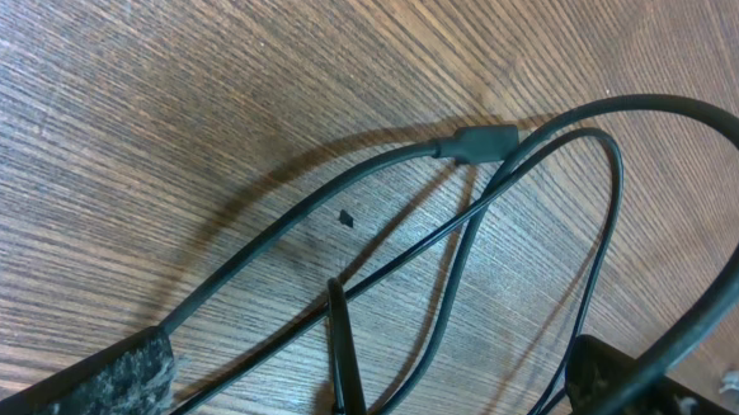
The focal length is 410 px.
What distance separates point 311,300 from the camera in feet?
0.449

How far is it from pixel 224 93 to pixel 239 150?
0.015 meters

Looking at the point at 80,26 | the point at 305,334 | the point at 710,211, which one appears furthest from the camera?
the point at 710,211

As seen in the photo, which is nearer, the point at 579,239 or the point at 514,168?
the point at 514,168

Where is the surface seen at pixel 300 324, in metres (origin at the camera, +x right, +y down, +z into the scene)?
(-0.023, 0.039, 0.138)

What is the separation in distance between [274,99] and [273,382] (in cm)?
9.6

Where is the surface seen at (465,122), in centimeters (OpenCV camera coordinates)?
(3.2, -2.9, 13.8)

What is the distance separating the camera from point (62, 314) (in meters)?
0.105

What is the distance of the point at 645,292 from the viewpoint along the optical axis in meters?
0.244

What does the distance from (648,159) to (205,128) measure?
0.196m

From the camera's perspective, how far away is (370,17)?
111 mm

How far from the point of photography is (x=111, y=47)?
0.089 m

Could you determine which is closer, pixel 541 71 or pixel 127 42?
pixel 127 42

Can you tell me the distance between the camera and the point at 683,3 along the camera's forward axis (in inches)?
6.44

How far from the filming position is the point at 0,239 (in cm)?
9.3

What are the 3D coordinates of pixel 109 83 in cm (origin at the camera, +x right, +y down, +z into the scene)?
(-5.7, -2.8, 9.1)

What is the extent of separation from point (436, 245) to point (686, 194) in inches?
6.52

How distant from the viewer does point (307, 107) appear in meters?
0.112

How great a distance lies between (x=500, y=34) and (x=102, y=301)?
0.458 feet

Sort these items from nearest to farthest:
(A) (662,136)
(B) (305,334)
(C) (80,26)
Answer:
(C) (80,26) < (B) (305,334) < (A) (662,136)

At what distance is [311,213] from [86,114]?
6.1 cm

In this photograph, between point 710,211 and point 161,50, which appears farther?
point 710,211

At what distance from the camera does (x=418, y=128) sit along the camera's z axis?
130mm
